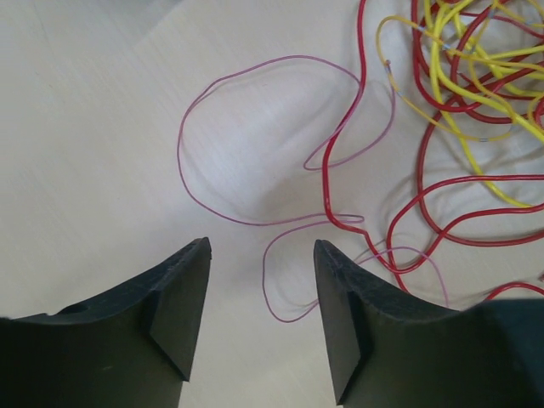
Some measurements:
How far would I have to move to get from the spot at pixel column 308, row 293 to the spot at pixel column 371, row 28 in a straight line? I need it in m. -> ~0.164 metres
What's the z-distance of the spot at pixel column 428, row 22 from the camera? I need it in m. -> ~0.173 metres
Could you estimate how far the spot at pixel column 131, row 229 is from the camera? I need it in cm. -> ~22.7 centimetres
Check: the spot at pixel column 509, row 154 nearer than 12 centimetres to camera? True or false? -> false
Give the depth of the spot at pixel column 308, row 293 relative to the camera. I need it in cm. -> ~22.0 centimetres
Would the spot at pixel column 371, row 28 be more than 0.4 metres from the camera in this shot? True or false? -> false
